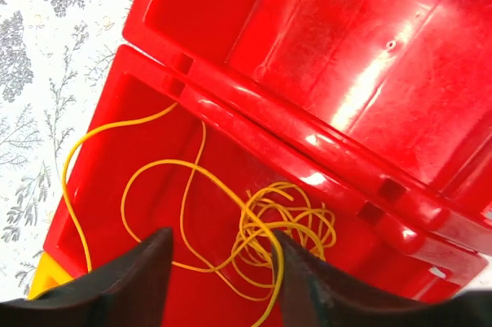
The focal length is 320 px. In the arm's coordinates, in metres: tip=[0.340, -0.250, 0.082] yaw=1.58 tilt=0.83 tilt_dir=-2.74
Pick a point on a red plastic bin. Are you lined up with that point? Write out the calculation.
Red plastic bin: pixel (364, 85)
Going straight down, the gripper lands at: (246, 223)
Error right in the picture ≈ 0.058 m
Error up in the picture ≈ 0.075 m
Picture right, in the arm's axes = (cos(yaw), sin(yaw)) = (cos(1.58), sin(1.58)) = (-0.009, 1.000)
Picture up, in the arm's axes = (-sin(yaw), cos(yaw)) = (-1.000, -0.009)
Move = error right × picture right + error up × picture up = 0.058 × (-0.009, 1.000) + 0.075 × (-1.000, -0.009) = (-0.076, 0.057) m
Goal = tip + move = (0.340, -0.250) + (-0.076, 0.057) = (0.264, -0.193) m
Length of the move = √((-0.076)² + 0.057²) = 0.095 m
Lined up (within 0.02 m)? 0.095 ≥ 0.02, so no
